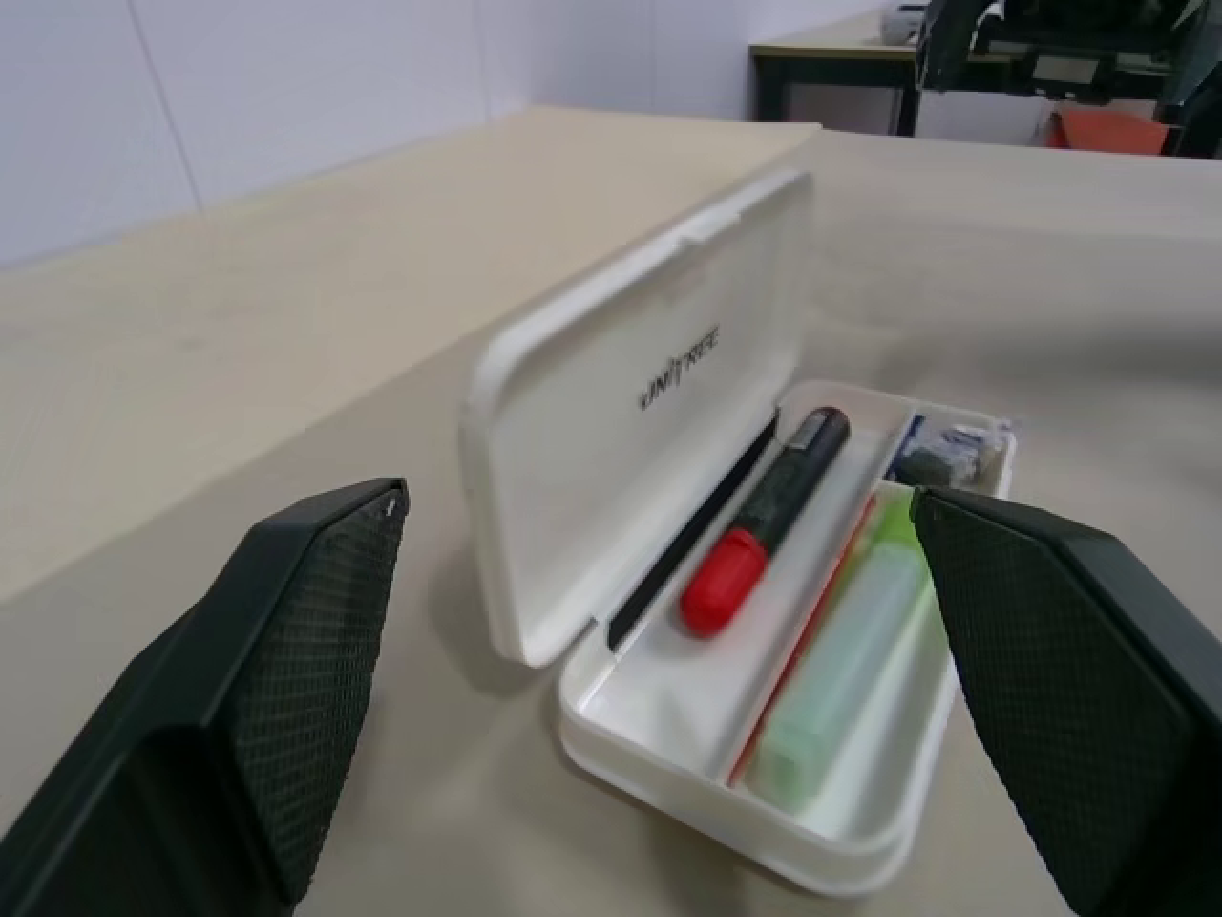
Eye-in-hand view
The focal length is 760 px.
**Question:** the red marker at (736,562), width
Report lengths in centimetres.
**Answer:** 1.6 centimetres

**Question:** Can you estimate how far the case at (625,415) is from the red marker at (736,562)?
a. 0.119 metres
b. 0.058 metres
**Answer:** b.

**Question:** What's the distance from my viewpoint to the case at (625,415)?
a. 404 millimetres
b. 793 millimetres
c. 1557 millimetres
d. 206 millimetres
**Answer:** d.

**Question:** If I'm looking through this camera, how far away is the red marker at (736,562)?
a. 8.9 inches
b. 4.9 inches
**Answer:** a.

